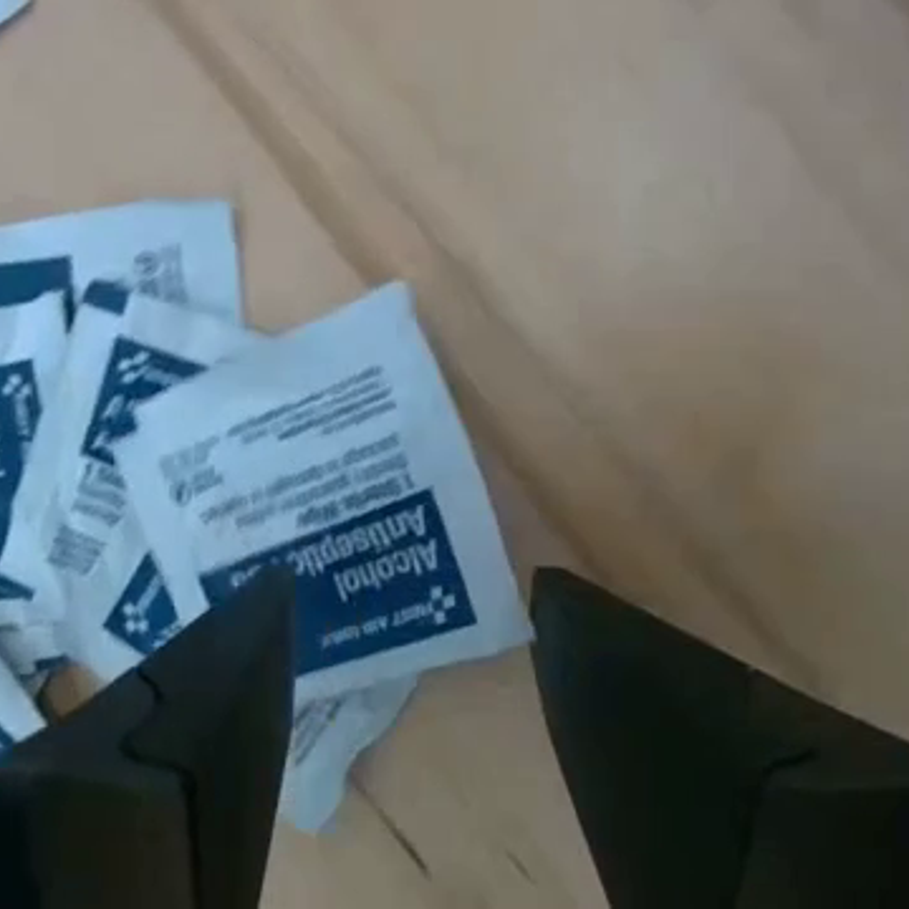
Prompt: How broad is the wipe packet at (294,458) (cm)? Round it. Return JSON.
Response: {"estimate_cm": 5}

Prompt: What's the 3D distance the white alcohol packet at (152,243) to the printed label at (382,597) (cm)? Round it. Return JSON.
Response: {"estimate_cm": 6}

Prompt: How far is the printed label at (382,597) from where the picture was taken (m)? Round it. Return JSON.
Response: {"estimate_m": 0.11}

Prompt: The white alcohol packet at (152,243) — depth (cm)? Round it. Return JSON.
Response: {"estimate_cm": 12}

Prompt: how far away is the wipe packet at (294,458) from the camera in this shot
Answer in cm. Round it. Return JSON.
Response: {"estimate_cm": 12}

